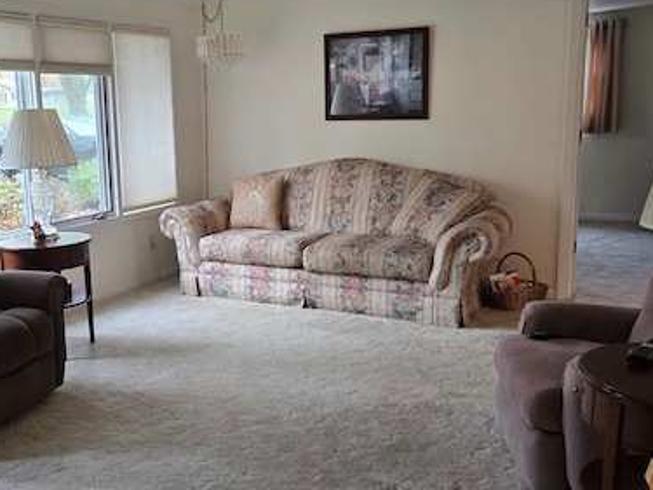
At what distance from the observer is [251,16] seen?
19.5 feet

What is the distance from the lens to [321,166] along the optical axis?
18.8 ft

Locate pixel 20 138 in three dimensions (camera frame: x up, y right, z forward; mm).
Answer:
(605, -1743, 3819)

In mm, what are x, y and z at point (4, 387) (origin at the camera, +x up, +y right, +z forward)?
(-643, -1446, 3015)

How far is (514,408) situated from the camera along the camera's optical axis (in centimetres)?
277

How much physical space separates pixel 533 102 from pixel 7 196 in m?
3.73

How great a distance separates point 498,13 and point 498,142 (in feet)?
2.99

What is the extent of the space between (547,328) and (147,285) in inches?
144

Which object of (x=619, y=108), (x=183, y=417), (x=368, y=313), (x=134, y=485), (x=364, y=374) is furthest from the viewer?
(x=619, y=108)

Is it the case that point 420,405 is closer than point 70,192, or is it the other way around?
point 420,405

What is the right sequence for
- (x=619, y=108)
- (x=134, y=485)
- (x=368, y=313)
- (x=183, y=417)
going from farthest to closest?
(x=619, y=108)
(x=368, y=313)
(x=183, y=417)
(x=134, y=485)

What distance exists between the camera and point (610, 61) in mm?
8420

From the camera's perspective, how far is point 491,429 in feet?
10.5

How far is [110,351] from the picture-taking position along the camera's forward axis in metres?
4.11

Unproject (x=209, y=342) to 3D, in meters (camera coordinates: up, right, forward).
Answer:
(-0.60, -0.73, 4.30)

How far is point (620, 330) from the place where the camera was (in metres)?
2.95

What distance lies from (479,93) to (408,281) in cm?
157

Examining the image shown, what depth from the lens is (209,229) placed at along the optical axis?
5.54 m

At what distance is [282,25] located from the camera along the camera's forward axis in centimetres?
587

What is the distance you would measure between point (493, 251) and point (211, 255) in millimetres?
2040

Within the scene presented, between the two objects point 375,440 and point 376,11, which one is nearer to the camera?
point 375,440

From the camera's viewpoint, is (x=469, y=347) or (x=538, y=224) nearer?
(x=469, y=347)

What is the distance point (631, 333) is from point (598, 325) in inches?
4.8
